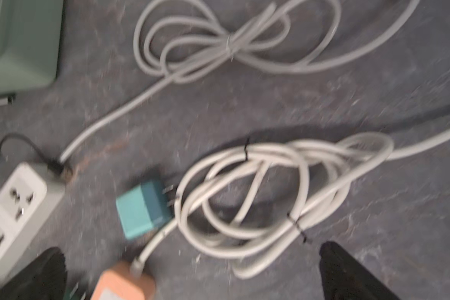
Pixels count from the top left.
Input: Would a 4 inches slot accommodate the teal adapter widthwise? Answer in JSON.
Output: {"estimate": true}
Input: The teal adapter is how far from the camera in inches? Answer in JSON.
Output: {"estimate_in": 10.1}
